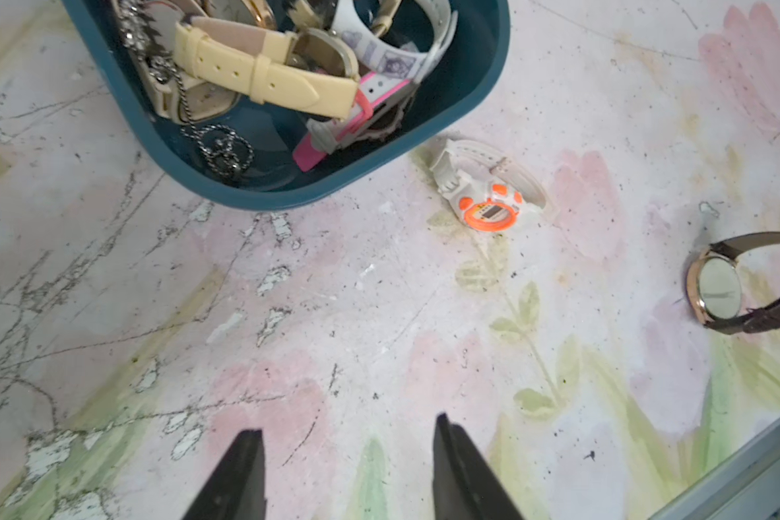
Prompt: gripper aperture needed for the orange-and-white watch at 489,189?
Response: Roughly 2.0 in

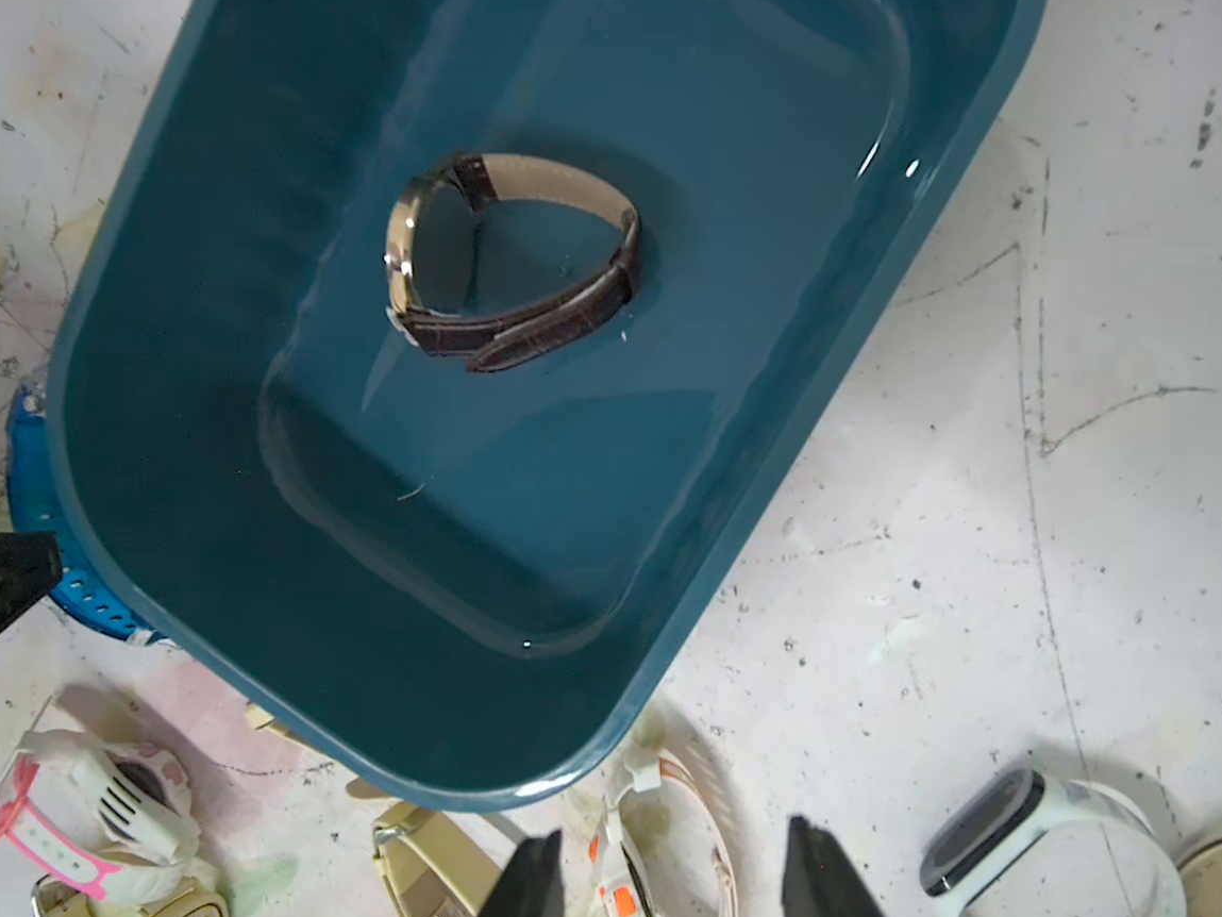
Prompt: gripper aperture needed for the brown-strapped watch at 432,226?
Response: Roughly 2.6 in

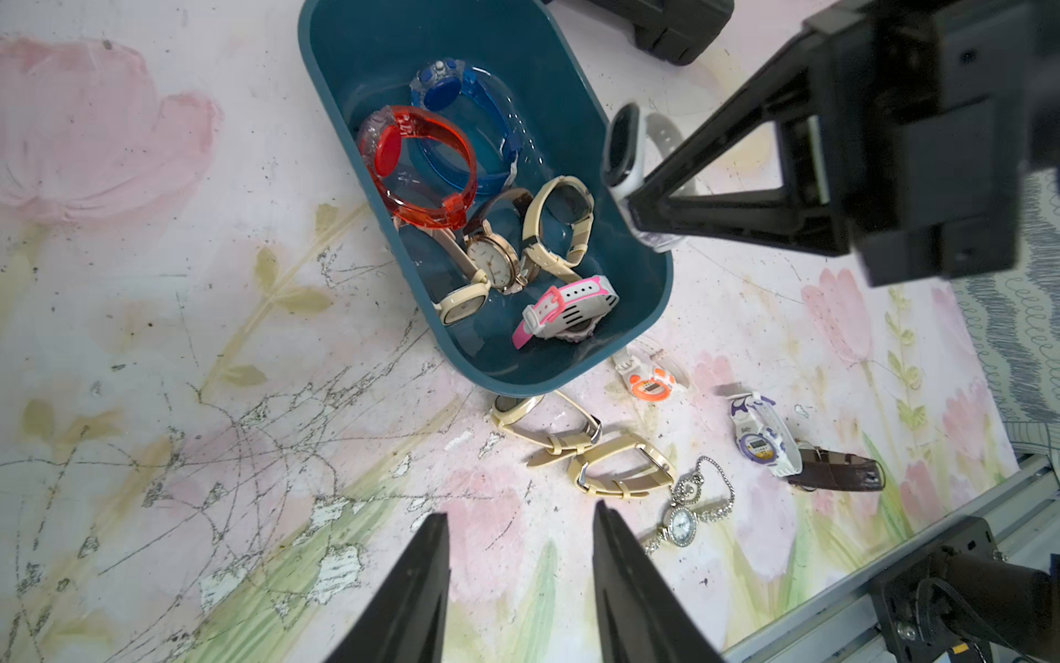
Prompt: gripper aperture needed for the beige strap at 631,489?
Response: Roughly 1.6 in

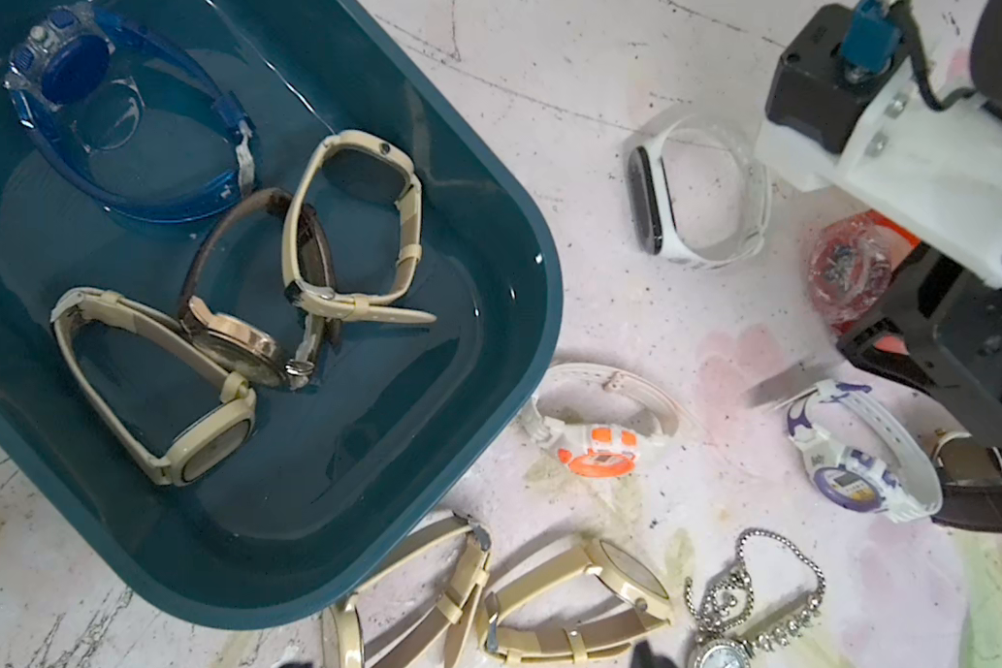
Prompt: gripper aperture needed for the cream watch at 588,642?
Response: Roughly 1.6 in

